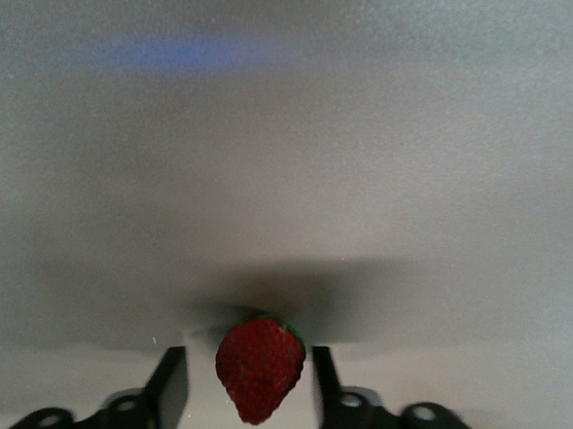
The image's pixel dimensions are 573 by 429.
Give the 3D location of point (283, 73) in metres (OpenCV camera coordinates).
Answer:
(-0.001, -0.036, 0.102)

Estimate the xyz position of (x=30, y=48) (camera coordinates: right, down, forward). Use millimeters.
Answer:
(-63, -41, 97)

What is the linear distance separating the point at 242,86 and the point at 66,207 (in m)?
0.068

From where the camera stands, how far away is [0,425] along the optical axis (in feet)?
0.644

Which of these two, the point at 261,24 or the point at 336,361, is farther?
the point at 336,361

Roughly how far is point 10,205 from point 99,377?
92 millimetres

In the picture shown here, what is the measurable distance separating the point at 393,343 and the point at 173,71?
132 mm

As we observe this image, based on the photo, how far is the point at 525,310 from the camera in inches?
6.08

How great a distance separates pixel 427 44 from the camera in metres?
0.099

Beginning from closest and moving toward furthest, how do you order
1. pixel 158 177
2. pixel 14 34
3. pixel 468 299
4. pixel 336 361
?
1. pixel 14 34
2. pixel 158 177
3. pixel 468 299
4. pixel 336 361

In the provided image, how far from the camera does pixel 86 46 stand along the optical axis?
97 millimetres

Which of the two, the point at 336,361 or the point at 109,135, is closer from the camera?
the point at 109,135

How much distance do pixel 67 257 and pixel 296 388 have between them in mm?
113

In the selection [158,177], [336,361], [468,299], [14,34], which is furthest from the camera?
[336,361]

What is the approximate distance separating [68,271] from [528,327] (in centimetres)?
17.8

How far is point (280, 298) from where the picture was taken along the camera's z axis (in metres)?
0.148

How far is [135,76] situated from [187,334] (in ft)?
0.334

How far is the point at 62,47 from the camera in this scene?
0.097m

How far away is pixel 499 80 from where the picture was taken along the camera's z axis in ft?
0.342

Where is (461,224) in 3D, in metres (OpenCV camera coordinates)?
(0.057, 0.003, 0.130)

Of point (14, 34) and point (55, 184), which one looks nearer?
point (14, 34)

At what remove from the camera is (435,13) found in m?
0.095

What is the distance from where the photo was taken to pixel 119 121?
10.8cm
